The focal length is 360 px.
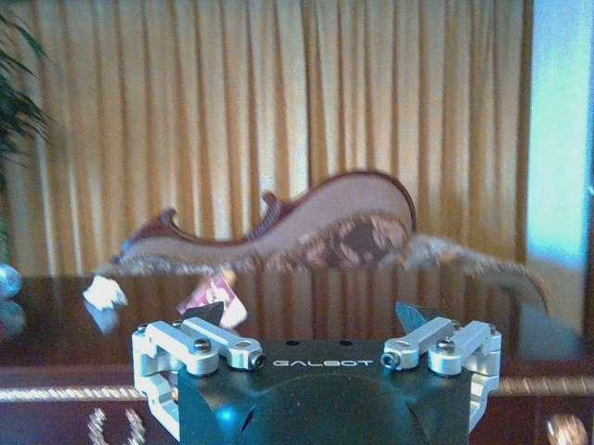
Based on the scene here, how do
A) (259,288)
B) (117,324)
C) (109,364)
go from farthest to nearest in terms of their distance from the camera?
(259,288) → (117,324) → (109,364)

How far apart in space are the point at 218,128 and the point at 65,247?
1.395m

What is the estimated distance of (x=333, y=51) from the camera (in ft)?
8.116

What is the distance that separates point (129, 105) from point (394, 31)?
6.197 feet

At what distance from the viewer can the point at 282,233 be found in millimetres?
2005

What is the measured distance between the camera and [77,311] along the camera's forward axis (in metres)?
0.617

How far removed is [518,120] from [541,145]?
585 mm

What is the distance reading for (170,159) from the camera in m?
2.525

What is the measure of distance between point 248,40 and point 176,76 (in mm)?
544

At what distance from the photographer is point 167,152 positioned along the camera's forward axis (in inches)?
99.19

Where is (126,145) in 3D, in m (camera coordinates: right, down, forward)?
(-1.161, -0.553, 2.518)

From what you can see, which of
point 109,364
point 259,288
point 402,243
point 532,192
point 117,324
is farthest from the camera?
point 532,192

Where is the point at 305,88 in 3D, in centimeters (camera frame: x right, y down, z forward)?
(8.3, -92.2, 246.0)

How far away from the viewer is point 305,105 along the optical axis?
8.083ft

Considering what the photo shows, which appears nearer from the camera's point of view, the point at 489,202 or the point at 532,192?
the point at 532,192

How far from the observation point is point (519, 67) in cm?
248.0

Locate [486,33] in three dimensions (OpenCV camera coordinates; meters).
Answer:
(1.324, -1.309, 2.472)

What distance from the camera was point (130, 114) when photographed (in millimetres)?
2496

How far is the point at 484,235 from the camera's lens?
2.611m

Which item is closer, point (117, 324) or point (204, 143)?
point (117, 324)

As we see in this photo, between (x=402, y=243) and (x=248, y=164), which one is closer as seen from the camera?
(x=402, y=243)

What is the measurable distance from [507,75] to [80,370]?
2.951 m

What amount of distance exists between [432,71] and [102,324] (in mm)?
2605
